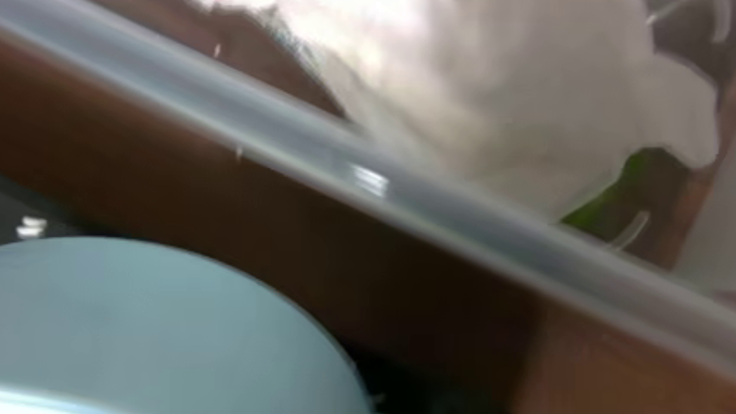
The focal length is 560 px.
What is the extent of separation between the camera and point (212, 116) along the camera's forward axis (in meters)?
0.160

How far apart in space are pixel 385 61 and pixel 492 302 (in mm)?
71

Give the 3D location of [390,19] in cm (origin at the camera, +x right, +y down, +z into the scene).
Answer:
(0.6, -5.0, 15.0)

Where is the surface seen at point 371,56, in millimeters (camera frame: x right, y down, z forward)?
(1, -41, 151)

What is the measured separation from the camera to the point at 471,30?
0.485ft

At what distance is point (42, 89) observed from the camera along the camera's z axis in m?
0.163

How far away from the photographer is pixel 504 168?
152mm

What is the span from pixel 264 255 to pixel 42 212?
6.4 cm

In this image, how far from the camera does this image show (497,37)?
148mm

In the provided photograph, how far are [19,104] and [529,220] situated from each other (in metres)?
0.147

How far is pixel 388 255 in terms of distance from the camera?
0.153 meters

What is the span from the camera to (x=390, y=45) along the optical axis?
15.1 cm

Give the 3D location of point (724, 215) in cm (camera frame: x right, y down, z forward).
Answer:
(9.9, 0.2, 15.1)

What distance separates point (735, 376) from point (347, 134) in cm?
12.3

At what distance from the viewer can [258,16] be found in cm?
16.0

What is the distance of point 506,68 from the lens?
0.488ft

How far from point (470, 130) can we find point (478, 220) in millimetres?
25

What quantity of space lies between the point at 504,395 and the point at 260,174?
89mm
